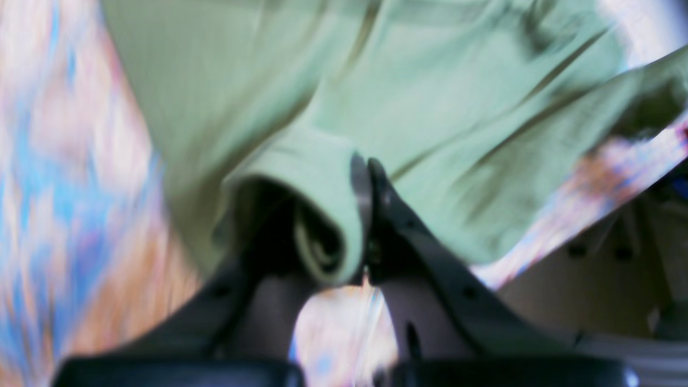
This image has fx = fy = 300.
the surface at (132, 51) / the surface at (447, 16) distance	29.1 cm
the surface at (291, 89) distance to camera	23.9 cm
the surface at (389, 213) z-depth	8.9 cm
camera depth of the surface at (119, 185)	19.4 cm
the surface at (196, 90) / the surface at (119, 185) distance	8.4 cm
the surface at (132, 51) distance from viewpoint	21.1 cm
